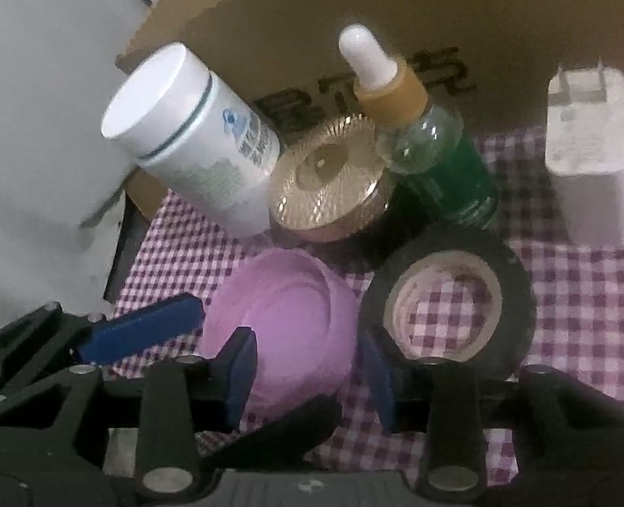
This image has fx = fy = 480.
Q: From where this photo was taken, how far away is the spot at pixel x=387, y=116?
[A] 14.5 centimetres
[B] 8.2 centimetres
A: A
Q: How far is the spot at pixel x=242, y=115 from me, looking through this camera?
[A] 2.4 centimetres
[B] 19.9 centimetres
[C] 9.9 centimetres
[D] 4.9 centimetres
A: B
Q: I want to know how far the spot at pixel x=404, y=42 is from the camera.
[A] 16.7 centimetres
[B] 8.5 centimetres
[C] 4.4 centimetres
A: A
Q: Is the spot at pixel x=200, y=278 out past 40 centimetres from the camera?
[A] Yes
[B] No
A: B
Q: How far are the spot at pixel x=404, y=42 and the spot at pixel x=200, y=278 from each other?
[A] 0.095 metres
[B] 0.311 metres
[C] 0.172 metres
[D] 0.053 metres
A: C
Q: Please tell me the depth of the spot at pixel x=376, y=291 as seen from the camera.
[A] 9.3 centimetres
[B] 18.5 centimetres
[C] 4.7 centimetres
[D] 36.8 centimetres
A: B
